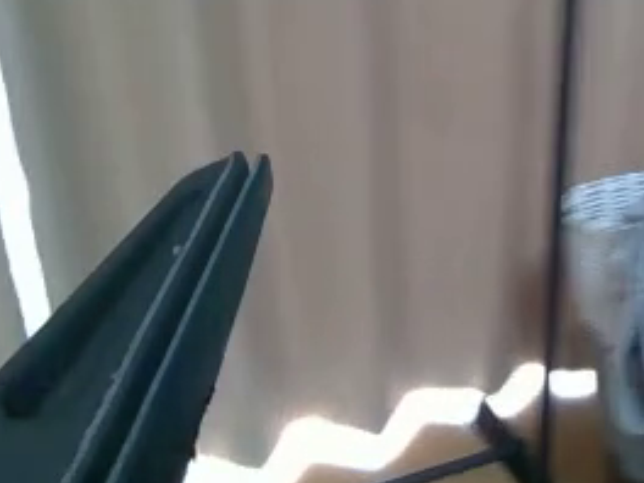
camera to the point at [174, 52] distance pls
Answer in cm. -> 90.9 cm
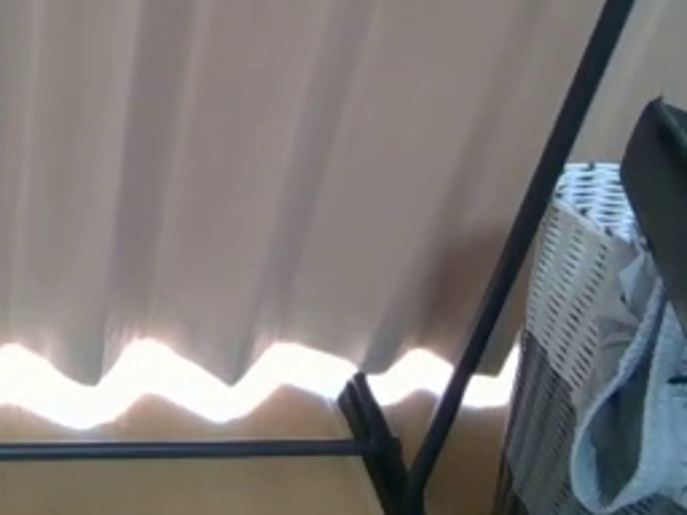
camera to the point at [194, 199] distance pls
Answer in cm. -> 97.1 cm
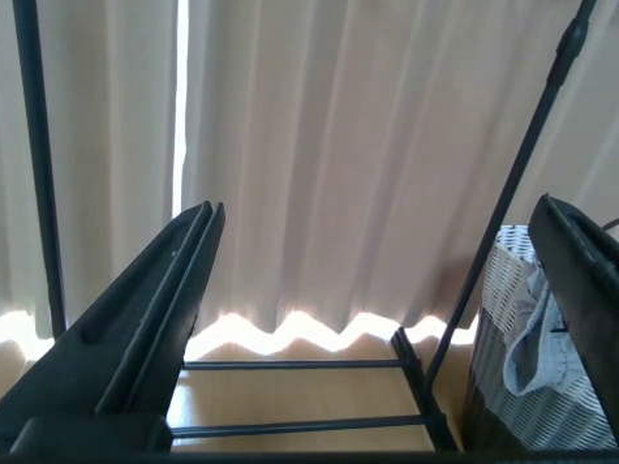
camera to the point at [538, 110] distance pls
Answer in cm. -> 67.7 cm
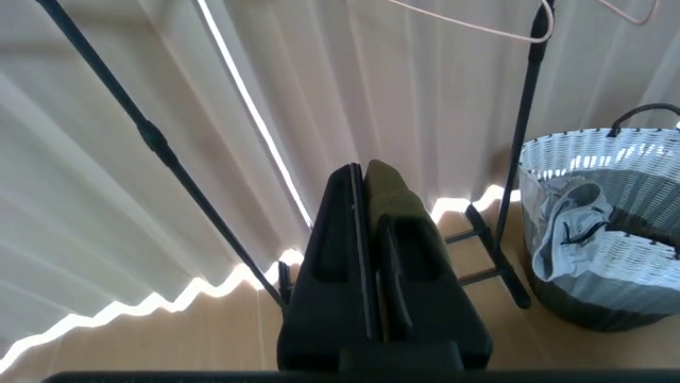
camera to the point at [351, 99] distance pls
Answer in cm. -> 86.6 cm
